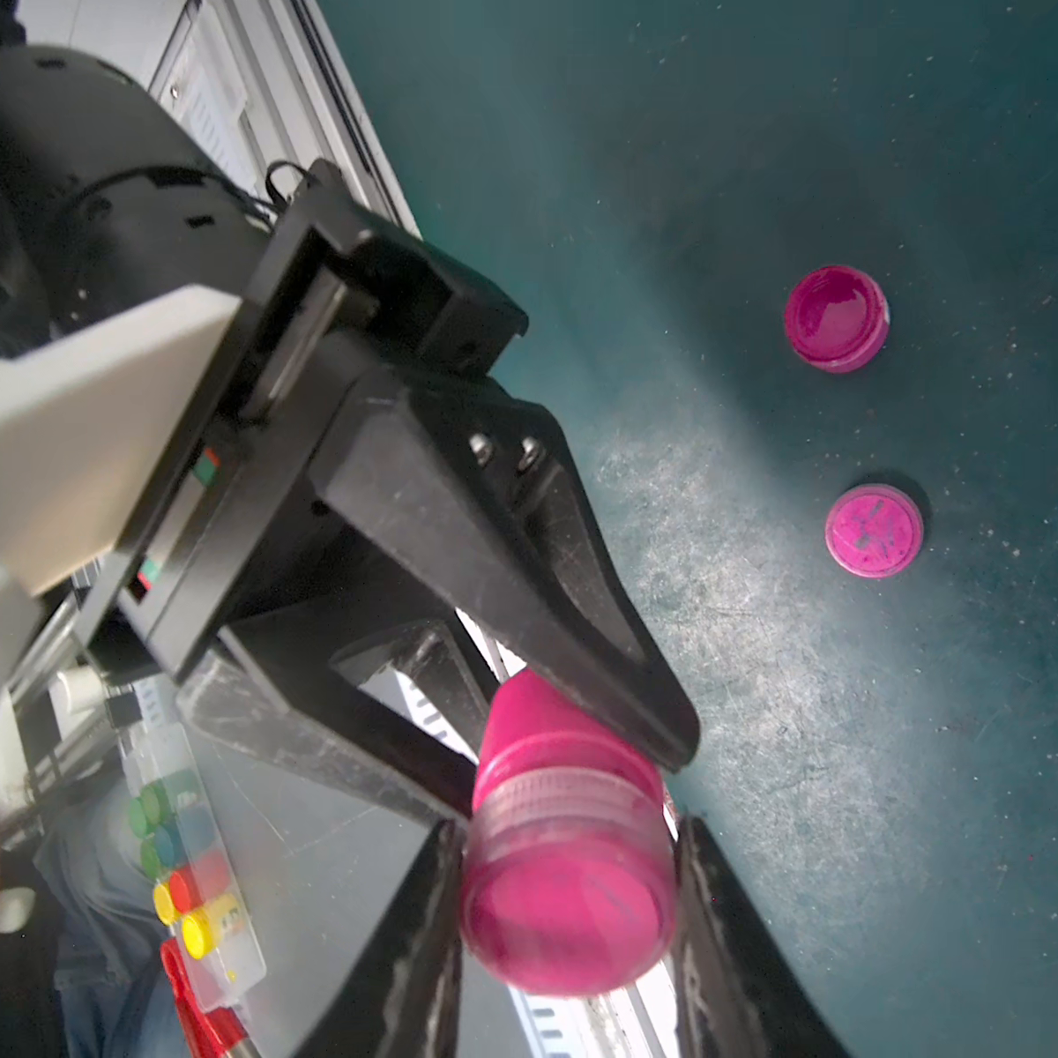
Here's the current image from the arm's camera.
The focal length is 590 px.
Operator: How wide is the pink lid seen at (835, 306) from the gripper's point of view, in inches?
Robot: 1.4in
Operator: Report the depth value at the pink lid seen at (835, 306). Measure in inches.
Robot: 8.3in
